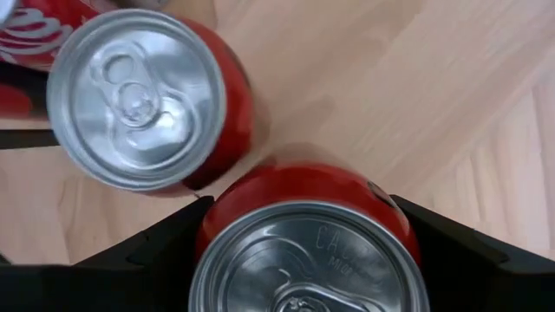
Range to point (94, 48)?
Answer:
3.4 inches
What's the depth to point (290, 109)?
Answer:
8.1 inches
Estimate depth: point (431, 218).
Answer:
3.3 inches
Point (290, 109) from point (52, 193), distance?
Answer:
9.7 inches
How much distance separates the camera from point (98, 141)?
Answer:
3.4 inches
Tell me the distance from the viewpoint to point (390, 59).
Answer:
7.8 inches
What depth does the camera see point (35, 180) at?
Answer:
10.6 inches
How far apart, point to point, are point (94, 48) and point (98, 141)?
Answer:
1.1 inches
